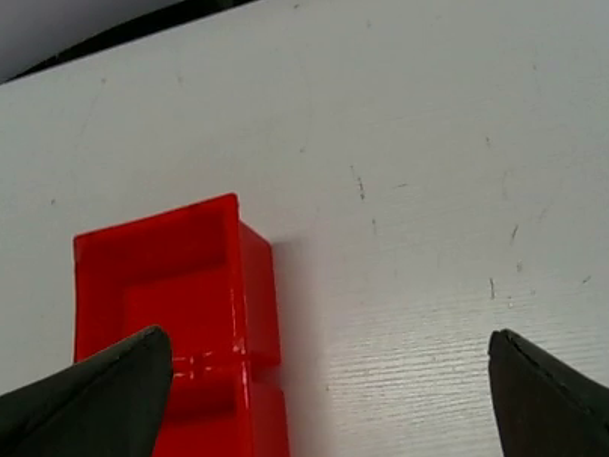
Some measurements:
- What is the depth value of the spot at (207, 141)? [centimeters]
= 55.9
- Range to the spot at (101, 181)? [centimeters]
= 59.1
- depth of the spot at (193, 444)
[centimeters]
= 45.0
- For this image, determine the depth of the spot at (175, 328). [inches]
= 19.5
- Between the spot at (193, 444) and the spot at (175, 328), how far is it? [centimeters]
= 9.6
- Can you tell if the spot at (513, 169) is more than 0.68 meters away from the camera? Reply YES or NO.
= NO
